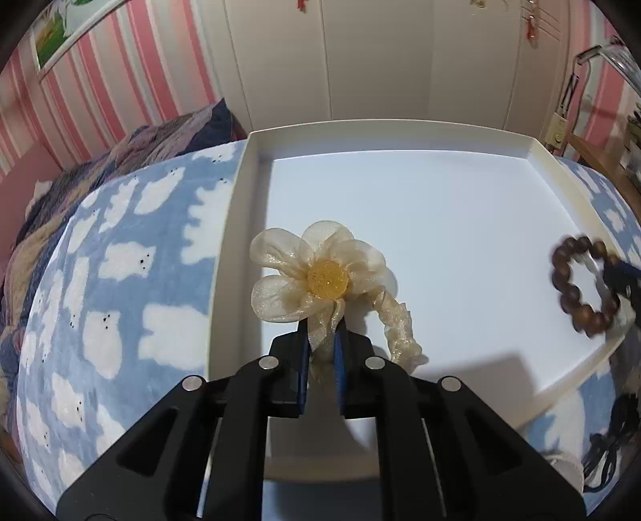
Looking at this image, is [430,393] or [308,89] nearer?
[430,393]

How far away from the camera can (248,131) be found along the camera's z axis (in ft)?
2.93

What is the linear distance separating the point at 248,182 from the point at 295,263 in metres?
0.10

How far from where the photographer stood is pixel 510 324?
0.12 metres

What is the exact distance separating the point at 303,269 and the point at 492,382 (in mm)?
123

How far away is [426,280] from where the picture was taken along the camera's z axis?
0.14 metres

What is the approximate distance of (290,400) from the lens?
0.208ft

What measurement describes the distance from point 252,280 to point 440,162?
19.9 centimetres

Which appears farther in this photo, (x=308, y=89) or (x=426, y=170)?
(x=308, y=89)

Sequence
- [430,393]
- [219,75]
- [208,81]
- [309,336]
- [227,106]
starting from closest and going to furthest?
[430,393] → [309,336] → [219,75] → [227,106] → [208,81]

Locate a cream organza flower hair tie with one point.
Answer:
[321, 277]

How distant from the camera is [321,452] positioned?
91 mm

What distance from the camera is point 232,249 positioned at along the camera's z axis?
5.31 inches

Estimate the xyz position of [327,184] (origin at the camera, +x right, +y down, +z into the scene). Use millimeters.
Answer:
(6, -58, 195)

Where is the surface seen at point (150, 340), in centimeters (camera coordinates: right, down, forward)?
(-11.0, 5.5, 12.7)

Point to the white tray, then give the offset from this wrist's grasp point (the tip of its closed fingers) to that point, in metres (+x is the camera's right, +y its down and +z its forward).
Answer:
(401, 132), offset (0.077, -0.151, 0.075)

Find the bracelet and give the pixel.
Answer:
(577,297)

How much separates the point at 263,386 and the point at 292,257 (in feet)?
0.18

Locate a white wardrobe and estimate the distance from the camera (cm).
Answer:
[381,52], 63.5 cm

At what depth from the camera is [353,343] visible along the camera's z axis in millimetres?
89

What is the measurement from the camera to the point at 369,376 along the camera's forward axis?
7.1 centimetres
